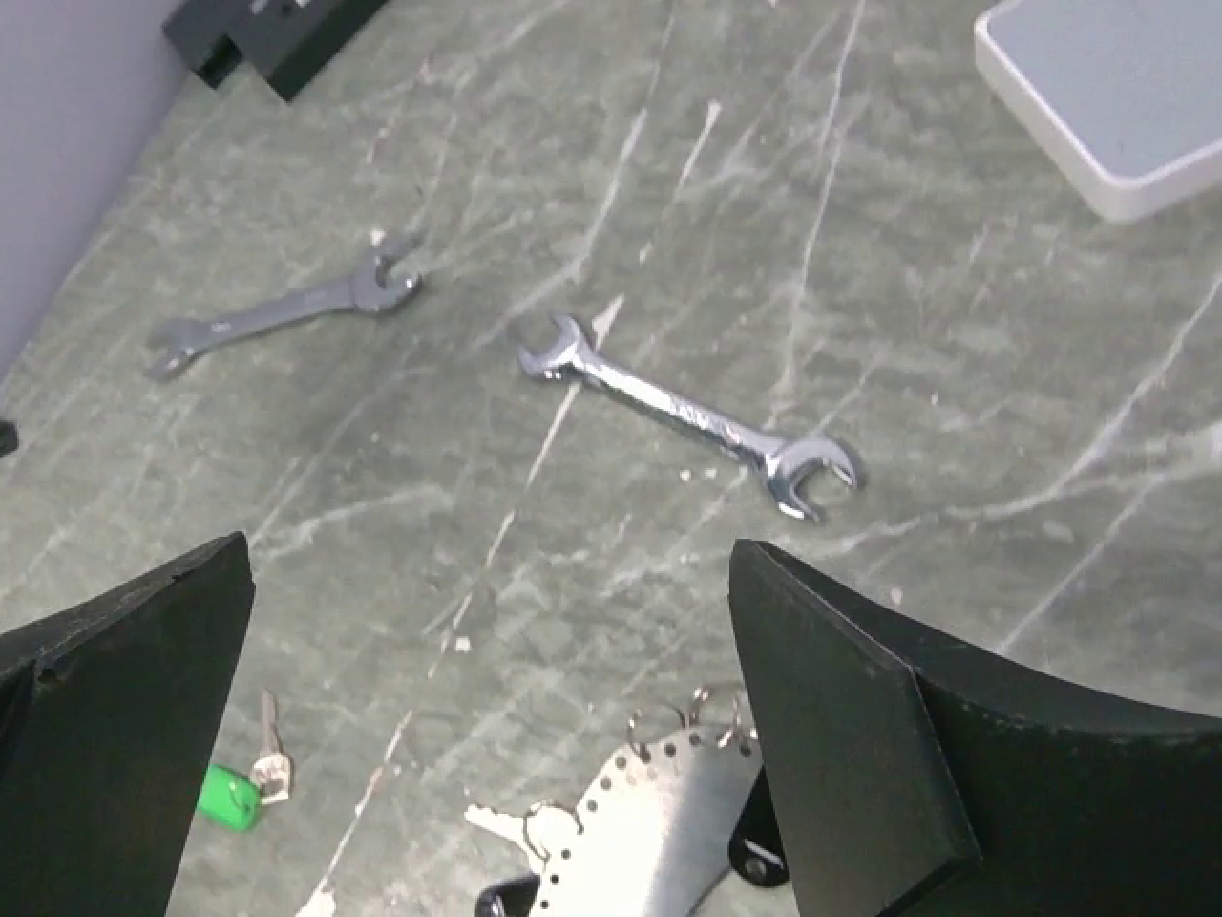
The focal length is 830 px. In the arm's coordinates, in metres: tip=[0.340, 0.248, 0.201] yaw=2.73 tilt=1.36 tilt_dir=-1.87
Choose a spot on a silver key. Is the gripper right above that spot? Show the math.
Silver key: at (510, 826)
Going straight down, the gripper lands at: (764, 712)
Error right in the image: about -0.105 m
Error up in the image: about -0.035 m
Image right, in the arm's axes = (cos(yaw), sin(yaw)) = (cos(2.73), sin(2.73)) = (-0.916, 0.400)
Image up, in the arm's axes = (-sin(yaw), cos(yaw)) = (-0.400, -0.916)
Move = error right * image right + error up * image up = -0.105 * (-0.916, 0.400) + (-0.035) * (-0.400, -0.916) = (0.110, -0.010) m
Target = tip + move = (0.340, 0.248) + (0.110, -0.010) = (0.450, 0.238) m
Length of the move = sqrt(0.110^2 + (-0.010)^2) = 0.110 m
Lined up (within 0.02 m)? 0.110 >= 0.02, so no
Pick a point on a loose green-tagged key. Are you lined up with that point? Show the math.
Loose green-tagged key: at (243, 788)
Going straight down, the gripper lands at: (764, 712)
Error right in the image: about -0.246 m
Error up in the image: about -0.017 m
Image right, in the arm's axes = (cos(yaw), sin(yaw)) = (cos(2.73), sin(2.73)) = (-0.916, 0.400)
Image up, in the arm's axes = (-sin(yaw), cos(yaw)) = (-0.400, -0.916)
Move = error right * image right + error up * image up = -0.246 * (-0.916, 0.400) + (-0.017) * (-0.400, -0.916) = (0.232, -0.083) m
Target = tip + move = (0.340, 0.248) + (0.232, -0.083) = (0.572, 0.165) m
Length of the move = sqrt(0.232^2 + (-0.083)^2) = 0.246 m
Lined up (within 0.02 m)? 0.246 >= 0.02, so no
